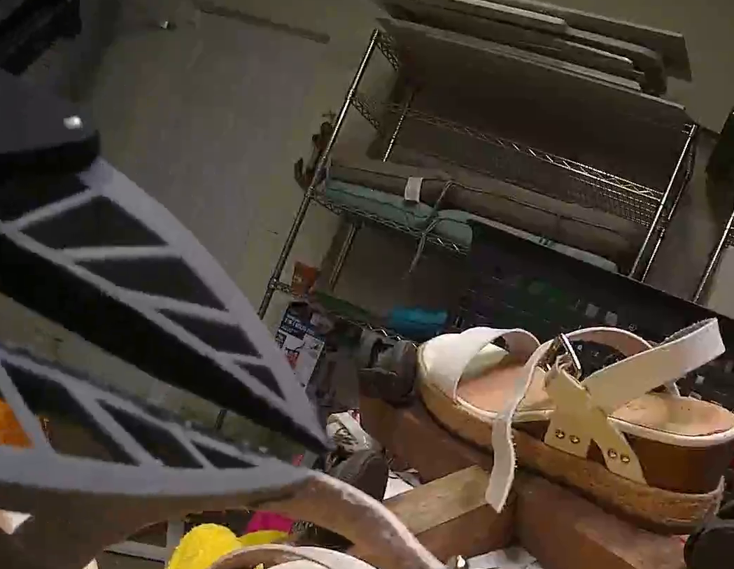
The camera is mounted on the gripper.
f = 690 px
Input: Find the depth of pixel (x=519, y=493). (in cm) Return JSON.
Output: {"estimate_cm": 38.2}
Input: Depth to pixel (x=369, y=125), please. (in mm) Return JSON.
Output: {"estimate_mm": 3030}
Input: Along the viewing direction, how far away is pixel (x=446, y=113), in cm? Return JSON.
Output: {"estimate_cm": 282.9}
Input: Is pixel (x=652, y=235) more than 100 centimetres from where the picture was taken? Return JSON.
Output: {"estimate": true}
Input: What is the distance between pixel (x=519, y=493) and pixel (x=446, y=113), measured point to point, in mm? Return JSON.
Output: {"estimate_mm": 2593}
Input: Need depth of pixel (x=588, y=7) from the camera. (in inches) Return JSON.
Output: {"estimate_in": 105.8}
